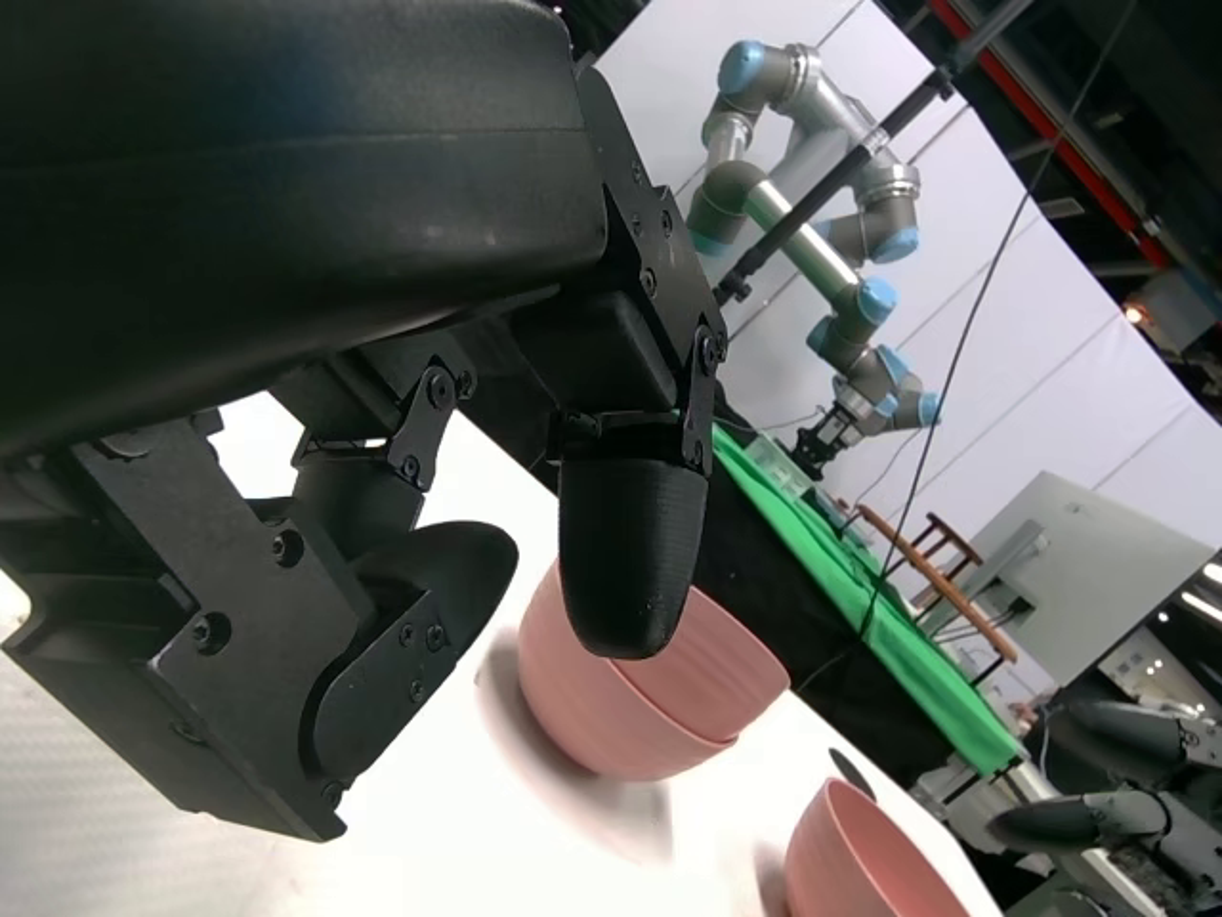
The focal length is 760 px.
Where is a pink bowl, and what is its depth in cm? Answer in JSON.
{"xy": [715, 679], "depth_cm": 31.3}
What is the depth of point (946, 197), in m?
2.233
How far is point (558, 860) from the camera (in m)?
0.277
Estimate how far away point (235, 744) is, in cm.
7.9
